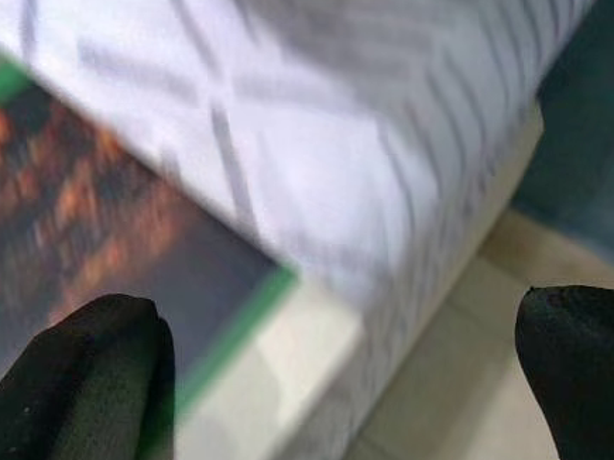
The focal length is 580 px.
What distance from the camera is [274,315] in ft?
0.36

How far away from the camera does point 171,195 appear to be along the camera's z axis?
0.12 meters

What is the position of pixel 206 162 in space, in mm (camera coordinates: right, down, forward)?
(-21, -14, 123)

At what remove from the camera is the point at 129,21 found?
0.14 metres

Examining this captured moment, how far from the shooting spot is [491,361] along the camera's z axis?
61.8 cm

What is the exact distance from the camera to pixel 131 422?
0.280 ft

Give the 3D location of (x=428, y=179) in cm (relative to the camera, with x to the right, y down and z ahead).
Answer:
(2.9, -1.2, 13.8)

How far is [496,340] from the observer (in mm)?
632

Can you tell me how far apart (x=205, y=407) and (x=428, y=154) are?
8.1 cm

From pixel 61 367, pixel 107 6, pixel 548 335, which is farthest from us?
pixel 107 6

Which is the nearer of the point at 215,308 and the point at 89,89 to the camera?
the point at 215,308

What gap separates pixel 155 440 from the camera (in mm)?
95

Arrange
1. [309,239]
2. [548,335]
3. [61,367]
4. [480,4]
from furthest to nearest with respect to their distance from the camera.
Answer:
[480,4] > [309,239] > [548,335] > [61,367]

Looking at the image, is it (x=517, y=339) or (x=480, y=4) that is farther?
(x=480, y=4)

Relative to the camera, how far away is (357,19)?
153mm

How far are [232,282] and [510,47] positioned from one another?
0.366ft

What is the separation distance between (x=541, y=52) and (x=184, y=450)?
0.16 m

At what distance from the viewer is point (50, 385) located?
6.6cm

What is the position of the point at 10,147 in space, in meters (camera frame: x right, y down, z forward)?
(-0.062, -0.017, 0.119)

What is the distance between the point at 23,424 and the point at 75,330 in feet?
0.07

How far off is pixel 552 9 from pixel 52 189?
0.16 metres

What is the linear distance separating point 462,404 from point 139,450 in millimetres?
551

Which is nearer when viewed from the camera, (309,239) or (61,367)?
(61,367)
